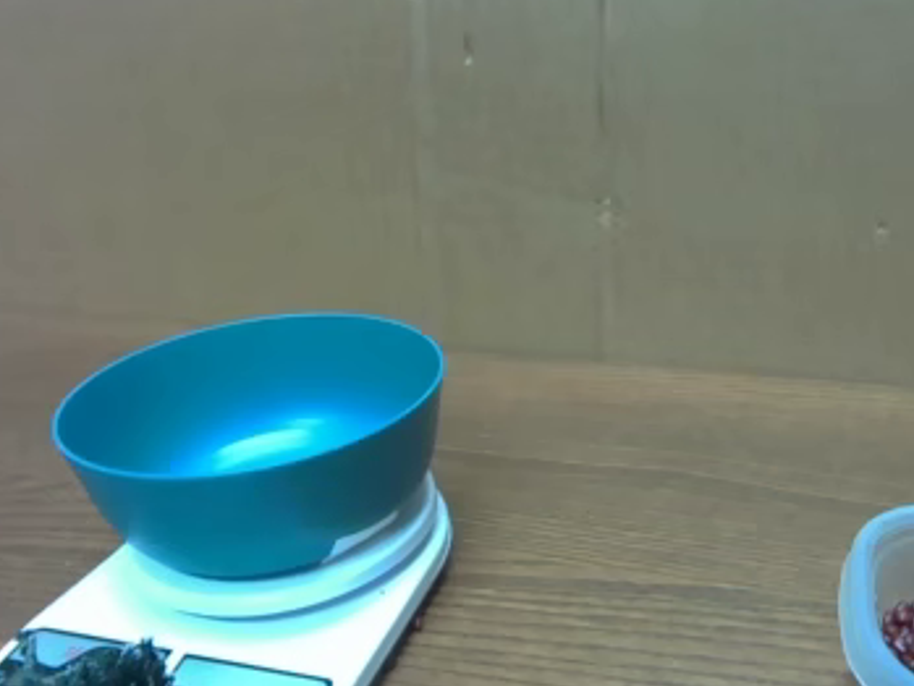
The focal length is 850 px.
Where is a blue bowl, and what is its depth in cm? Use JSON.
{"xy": [242, 438], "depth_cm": 45.0}
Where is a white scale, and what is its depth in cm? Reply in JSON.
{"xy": [284, 640], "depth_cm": 34.4}
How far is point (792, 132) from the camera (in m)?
0.559
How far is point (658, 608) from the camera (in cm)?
39.1
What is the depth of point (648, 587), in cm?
40.5
